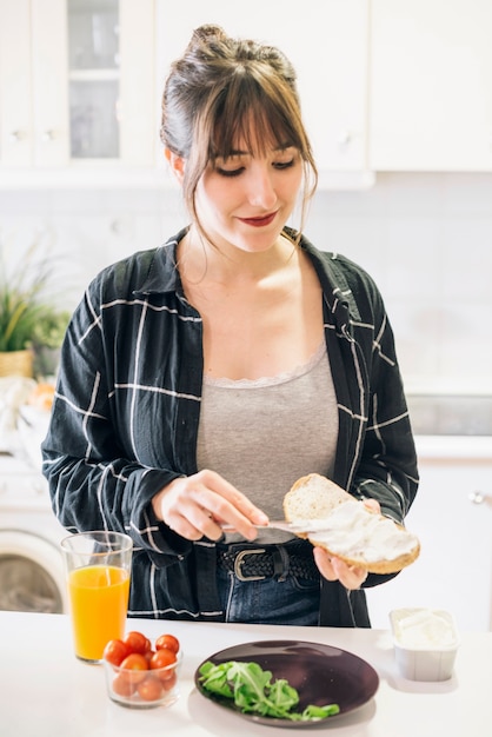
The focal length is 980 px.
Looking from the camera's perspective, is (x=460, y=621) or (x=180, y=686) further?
(x=460, y=621)

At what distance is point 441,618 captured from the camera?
1.26 metres

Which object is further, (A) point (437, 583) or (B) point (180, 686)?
(A) point (437, 583)

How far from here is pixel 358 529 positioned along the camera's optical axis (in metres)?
1.22

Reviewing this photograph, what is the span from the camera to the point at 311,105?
2576 millimetres

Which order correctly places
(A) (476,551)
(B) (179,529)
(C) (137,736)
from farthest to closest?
(A) (476,551) → (B) (179,529) → (C) (137,736)

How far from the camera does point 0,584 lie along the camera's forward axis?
2791 millimetres

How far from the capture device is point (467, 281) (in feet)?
9.82

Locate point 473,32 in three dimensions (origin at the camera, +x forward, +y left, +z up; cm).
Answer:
(253, -59, 87)

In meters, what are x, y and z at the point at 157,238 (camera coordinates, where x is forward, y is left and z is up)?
(3.06, 0.28, 0.41)

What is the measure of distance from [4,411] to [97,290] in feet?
4.07

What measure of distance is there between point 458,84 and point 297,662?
1.83 m

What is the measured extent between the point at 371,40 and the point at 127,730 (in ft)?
6.56

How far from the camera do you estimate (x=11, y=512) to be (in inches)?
103

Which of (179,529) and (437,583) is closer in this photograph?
(179,529)

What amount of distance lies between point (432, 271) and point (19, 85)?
1.32 m

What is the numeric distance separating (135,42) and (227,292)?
135cm

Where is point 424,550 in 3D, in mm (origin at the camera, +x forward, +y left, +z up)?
(2504, -456, -465)

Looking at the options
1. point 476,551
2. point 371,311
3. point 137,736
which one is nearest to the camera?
point 137,736

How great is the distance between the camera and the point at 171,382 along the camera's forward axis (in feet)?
4.65

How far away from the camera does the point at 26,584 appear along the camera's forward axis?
9.07ft

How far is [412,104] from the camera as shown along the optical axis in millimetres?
2564

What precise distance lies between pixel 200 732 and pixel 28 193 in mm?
2351
